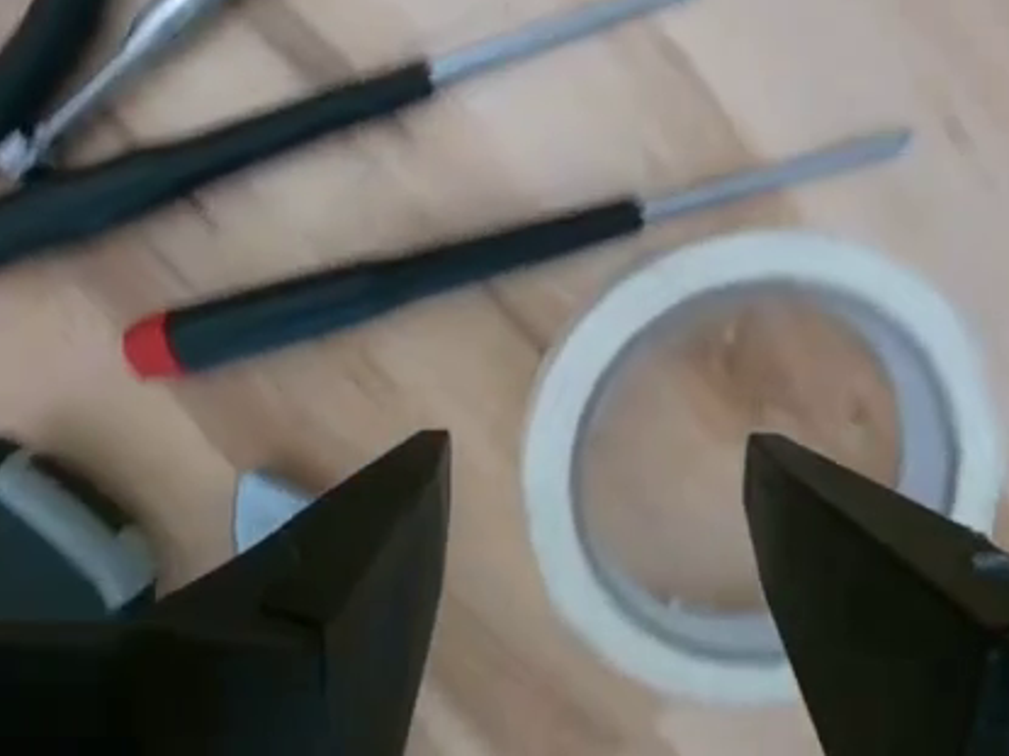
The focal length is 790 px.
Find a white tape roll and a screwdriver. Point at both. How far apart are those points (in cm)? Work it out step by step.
White tape roll: at (701, 655), depth ≈ 16.4 cm
Screwdriver: at (251, 322), depth ≈ 15.7 cm
Offset across the image ≈ 11.6 cm
Depth offset = 16.4 - 15.7 = 0.7 cm
Distance = √(offset across the image² + depth offset²) = √(11.6² + 0.7²) = 11.6 cm
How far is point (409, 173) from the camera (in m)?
0.165
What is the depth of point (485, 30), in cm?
16.3
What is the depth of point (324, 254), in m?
0.166
